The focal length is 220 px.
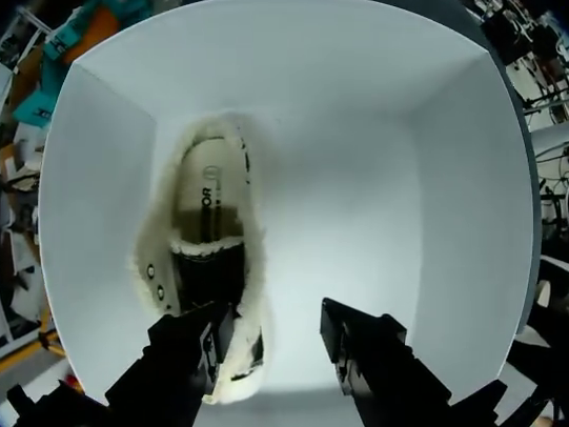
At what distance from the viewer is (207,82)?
0.15 meters

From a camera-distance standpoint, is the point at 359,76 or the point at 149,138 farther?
the point at 149,138

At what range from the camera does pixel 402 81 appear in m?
0.15

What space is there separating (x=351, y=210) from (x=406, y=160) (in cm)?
9.0

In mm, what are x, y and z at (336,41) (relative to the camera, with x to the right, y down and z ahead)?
(35, -114, 112)

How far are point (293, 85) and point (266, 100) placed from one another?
3.5cm

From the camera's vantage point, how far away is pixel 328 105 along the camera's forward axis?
20.6 cm

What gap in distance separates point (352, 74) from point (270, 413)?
0.38m

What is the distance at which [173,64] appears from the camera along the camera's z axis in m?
0.12

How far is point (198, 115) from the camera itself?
0.20 meters

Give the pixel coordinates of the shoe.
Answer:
[205,242]

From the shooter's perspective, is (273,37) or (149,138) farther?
(149,138)

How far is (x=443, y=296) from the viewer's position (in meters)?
0.17

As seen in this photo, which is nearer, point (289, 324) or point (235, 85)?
point (235, 85)

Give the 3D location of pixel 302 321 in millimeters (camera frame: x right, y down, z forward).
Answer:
(19, 108, 206)

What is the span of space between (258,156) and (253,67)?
8.5 centimetres

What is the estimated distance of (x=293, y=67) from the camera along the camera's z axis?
0.14 metres

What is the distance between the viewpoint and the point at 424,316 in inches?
7.75
